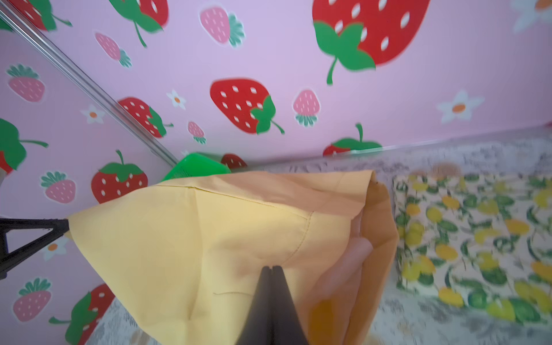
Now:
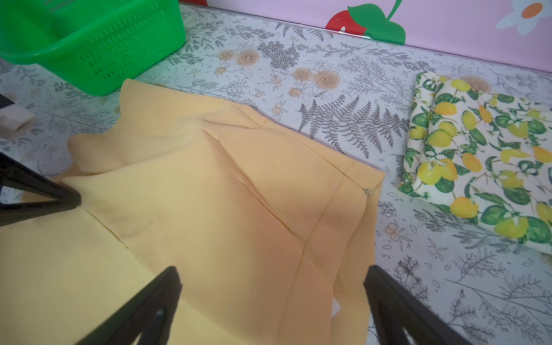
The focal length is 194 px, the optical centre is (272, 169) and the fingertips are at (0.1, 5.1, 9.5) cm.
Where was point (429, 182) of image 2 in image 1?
[412, 279]
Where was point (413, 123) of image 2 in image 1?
[396, 223]
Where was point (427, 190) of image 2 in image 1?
[414, 286]
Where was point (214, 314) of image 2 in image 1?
out of view
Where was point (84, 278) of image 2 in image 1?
out of view
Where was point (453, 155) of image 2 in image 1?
[426, 251]
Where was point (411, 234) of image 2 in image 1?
[421, 328]
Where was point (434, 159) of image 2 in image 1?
[411, 257]
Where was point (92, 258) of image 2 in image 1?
out of view
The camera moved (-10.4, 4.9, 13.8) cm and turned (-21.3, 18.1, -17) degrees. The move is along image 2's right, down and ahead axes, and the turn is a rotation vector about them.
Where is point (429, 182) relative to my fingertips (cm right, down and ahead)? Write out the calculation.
Same point in image 1: (412, 279)
Lens distortion: small
With the camera's turn undone = (412, 279) rotated by (21.3, -18.1, 17) degrees = (304, 209)
Disparity in x = 304 - 429 = -125 px
Pixels from centre = 304 - 272 = 32 px
Depth = (focal length * move right - pixels from centre * move ahead) / disparity = (194 * (-10.4) - 32 * 13.8) / (-125) = (-2017.6 - 441.6) / (-125) = -2459.2 / (-125) = 19.7 cm
Right of the camera = (x - centre x) * depth / focal length = (429 - 272) * 19.7 / 194 = 15.9 cm
Down from the camera = (y - centre y) * depth / focal length = (182 - 169) * 19.7 / 194 = 1.3 cm
Offset = (right, down, depth) - fingertips = (15.9, 1.3, 19.7) - (0.1, 5.1, 9.5) = (15.8, -3.8, 10.2) cm
Between the fingers? no
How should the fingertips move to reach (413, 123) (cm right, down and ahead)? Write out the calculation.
Same point in image 1: (396, 223)
Lens distortion: small
With the camera's turn undone = (396, 223) rotated by (21.3, -18.1, 17) degrees = (311, 168)
Disparity in x = 311 - 413 = -102 px
Pixels from centre = 311 - 272 = 39 px
Depth = (focal length * move right - pixels from centre * move ahead) / disparity = (194 * (-10.4) - 39 * 13.8) / (-102) = (-2017.6 - 538.2) / (-102) = -2555.8 / (-102) = 25.1 cm
Right of the camera ~ 18.3 cm
Down from the camera ~ -5.5 cm
Offset = (right, down, depth) - fingertips = (18.3, -5.5, 25.1) - (0.1, 5.1, 9.5) = (18.2, -10.6, 15.6) cm
Between the fingers? no
